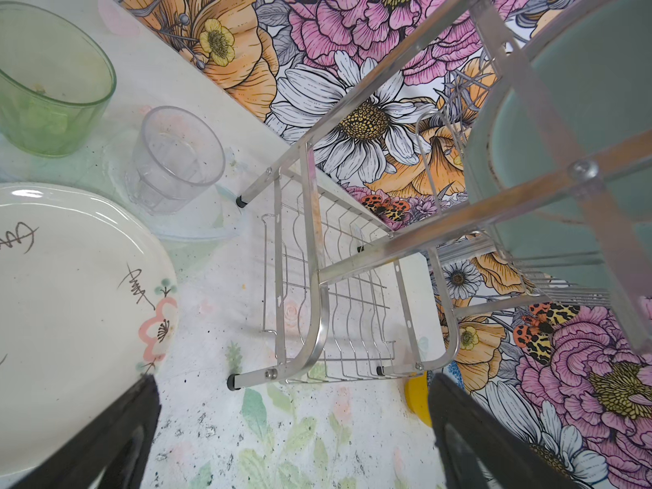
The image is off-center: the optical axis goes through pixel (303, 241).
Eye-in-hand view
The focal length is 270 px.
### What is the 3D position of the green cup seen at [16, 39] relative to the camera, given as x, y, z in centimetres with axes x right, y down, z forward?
(-21.8, -14.3, 21.4)

